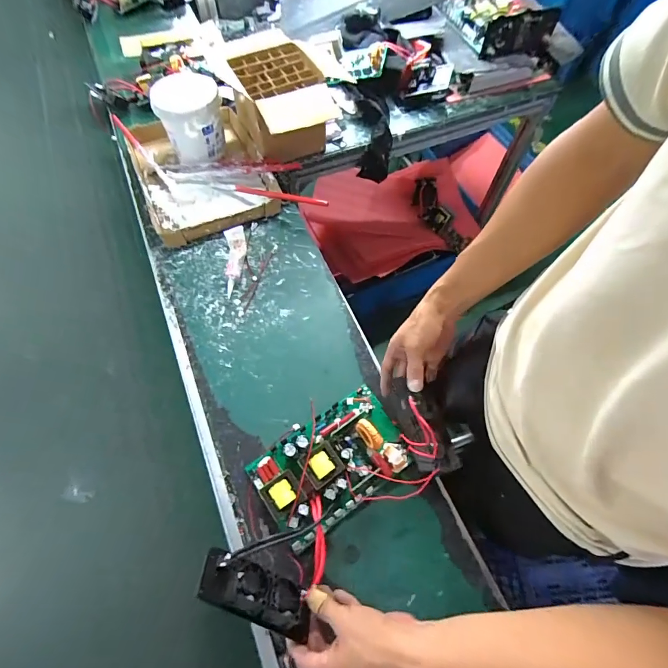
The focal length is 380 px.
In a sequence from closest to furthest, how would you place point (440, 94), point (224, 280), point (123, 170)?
point (224, 280) → point (123, 170) → point (440, 94)

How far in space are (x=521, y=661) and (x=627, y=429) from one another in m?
0.208

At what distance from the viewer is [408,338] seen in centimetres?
49.4

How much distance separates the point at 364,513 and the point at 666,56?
53.0cm

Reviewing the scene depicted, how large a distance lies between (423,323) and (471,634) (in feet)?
1.047

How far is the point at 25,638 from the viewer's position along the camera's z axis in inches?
44.12

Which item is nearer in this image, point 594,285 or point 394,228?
point 594,285

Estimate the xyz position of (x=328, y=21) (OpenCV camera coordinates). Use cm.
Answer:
(-1.4, -80.6, 96.9)

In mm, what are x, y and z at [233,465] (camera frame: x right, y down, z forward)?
(-141, 184, 526)

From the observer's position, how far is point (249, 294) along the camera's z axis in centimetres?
65.3

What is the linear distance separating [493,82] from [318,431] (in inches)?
36.31

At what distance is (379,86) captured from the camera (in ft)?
2.842

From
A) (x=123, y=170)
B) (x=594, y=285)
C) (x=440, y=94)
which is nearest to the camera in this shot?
(x=594, y=285)

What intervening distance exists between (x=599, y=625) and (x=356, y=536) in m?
0.267

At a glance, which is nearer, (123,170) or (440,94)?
(123,170)

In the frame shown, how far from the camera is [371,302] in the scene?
149.1 centimetres

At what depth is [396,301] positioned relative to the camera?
4.871 feet

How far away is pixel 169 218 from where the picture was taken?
733mm

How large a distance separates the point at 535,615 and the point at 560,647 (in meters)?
0.030

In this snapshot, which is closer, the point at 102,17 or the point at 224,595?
the point at 224,595

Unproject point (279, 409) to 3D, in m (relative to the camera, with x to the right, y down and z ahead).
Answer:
(-0.083, 0.113, 0.568)

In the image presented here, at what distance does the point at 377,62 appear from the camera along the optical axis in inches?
33.31

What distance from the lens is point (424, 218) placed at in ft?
4.187
